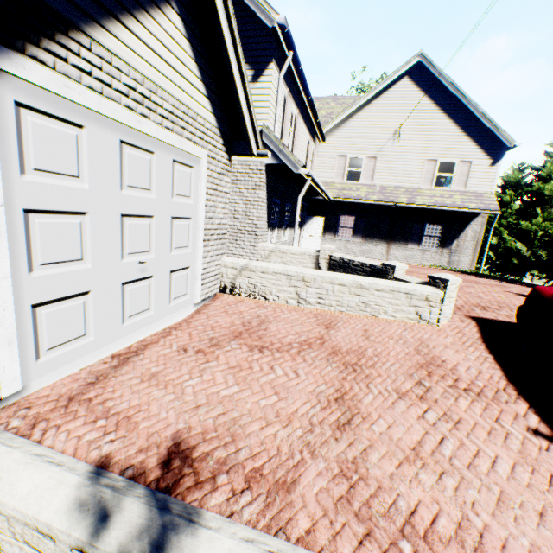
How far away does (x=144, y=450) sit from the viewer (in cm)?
268

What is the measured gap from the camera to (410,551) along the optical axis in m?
2.19

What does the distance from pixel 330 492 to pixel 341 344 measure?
259 cm

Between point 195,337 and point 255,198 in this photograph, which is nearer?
point 195,337

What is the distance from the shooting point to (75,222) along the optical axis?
120 inches

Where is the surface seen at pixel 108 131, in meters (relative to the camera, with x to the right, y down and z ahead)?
(-1.98, -1.71, 3.27)

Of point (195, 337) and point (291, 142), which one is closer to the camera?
point (195, 337)

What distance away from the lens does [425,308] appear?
5555 millimetres

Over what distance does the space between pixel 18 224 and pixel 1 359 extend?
48.7 inches

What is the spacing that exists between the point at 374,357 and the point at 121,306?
3929mm

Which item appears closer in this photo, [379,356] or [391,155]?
[379,356]

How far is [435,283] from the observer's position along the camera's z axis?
18.2ft

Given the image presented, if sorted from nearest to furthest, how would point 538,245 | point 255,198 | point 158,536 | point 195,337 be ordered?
point 158,536 < point 195,337 < point 255,198 < point 538,245

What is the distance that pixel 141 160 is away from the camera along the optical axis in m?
3.81

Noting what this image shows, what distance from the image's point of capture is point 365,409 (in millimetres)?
3412

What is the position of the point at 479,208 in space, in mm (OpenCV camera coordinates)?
(10643, -3563, 14523)

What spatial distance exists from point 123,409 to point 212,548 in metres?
2.12

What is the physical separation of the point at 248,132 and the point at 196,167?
1441 mm

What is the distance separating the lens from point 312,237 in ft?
54.7

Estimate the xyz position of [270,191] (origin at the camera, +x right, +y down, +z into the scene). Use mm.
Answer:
(-192, -2905, 9438)

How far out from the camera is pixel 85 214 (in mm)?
3152

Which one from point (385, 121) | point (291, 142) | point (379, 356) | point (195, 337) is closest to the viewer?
point (379, 356)

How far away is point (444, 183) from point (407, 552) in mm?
27349
